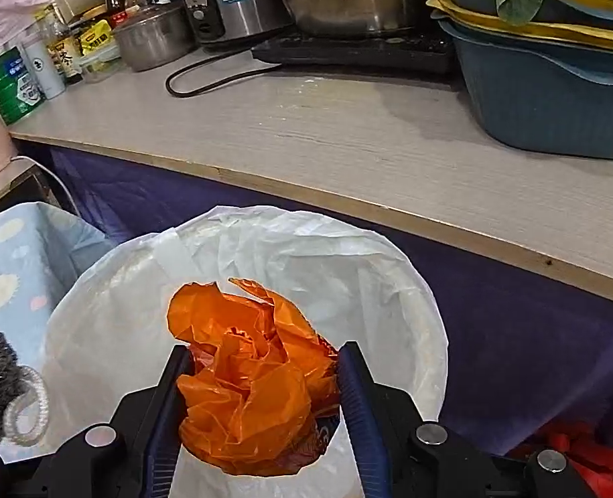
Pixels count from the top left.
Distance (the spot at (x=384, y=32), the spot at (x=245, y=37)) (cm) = 33
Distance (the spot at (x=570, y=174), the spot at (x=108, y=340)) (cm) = 37
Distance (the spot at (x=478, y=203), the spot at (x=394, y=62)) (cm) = 23
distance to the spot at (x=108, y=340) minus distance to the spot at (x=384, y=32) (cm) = -15
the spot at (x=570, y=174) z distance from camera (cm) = 27
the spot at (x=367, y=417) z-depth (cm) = 9
